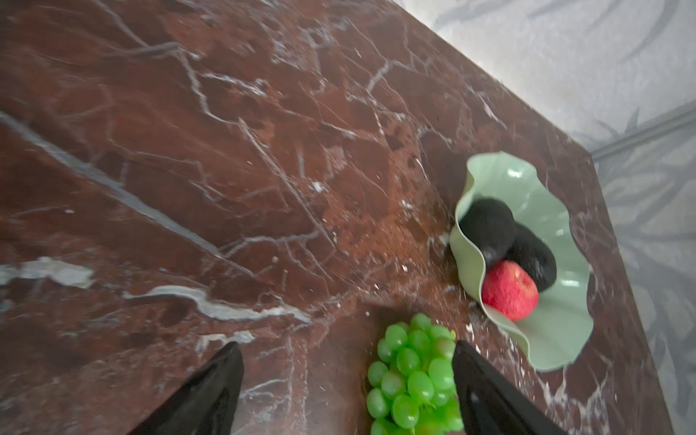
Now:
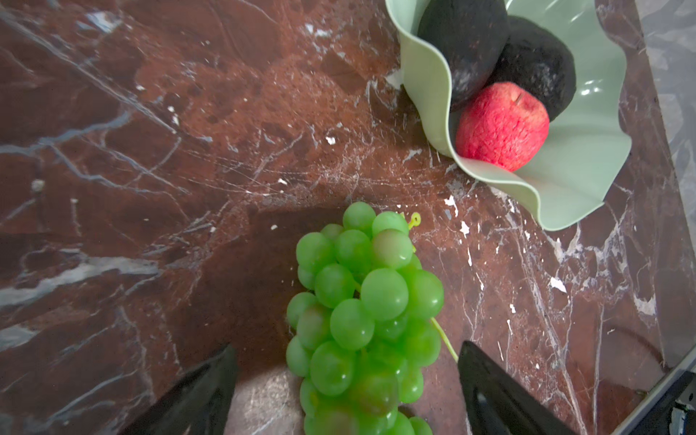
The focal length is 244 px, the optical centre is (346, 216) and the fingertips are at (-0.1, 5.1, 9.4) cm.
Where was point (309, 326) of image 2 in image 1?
[392, 382]
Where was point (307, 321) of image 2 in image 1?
[391, 379]
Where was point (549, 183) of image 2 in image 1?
[538, 335]
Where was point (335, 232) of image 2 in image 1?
[406, 328]
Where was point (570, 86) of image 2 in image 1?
[552, 275]
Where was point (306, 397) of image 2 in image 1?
[378, 431]
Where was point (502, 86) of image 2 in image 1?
[510, 264]
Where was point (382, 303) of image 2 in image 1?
[441, 378]
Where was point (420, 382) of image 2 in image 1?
out of view
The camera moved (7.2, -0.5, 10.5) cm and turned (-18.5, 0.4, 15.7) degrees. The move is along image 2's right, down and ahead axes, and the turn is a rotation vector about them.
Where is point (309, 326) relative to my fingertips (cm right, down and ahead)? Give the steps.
In image 1: (392, 382)
Lens distortion: small
Corrected for the turn = (392, 382) rotated by (18.5, -0.4, -15.7) degrees = (412, 270)
Shift in x = 412 - 309 = 103 px
Pixels from centre = 412 - 346 = 66 px
Depth = (focal length * move right - pixels from centre * move ahead) / shift = (244 * 7.2 - 66 * 10.5) / 103 = (1756.8 - 693) / 103 = 1063.8 / 103 = 10.3 cm
Right of the camera ≈ -1.6 cm
Down from the camera ≈ 4.4 cm
Offset = (right, down, depth) - fingertips = (-1.6, 4.4, 10.3) - (-0.1, 5.1, 9.4) = (-1.5, -0.7, 0.9) cm
Would the fingertips close on that exact spot? maybe
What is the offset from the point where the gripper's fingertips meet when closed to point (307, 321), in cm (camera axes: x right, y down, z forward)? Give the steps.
In image 1: (391, 379)
Lens distortion: small
Corrected for the turn = (391, 379) rotated by (18.5, -0.4, -15.7) degrees = (410, 268)
Shift in x = 410 - 307 = 103 px
Pixels from centre = 410 - 346 = 64 px
Depth = (focal length * move right - pixels from centre * move ahead) / shift = (244 * 7.2 - 64 * 10.5) / 103 = (1756.8 - 672) / 103 = 1084.8 / 103 = 10.5 cm
Right of the camera ≈ -1.7 cm
Down from the camera ≈ 4.3 cm
Offset = (right, down, depth) - fingertips = (-1.7, 4.3, 10.5) - (-0.1, 5.1, 9.4) = (-1.6, -0.8, 1.1) cm
Would the fingertips close on that exact spot? maybe
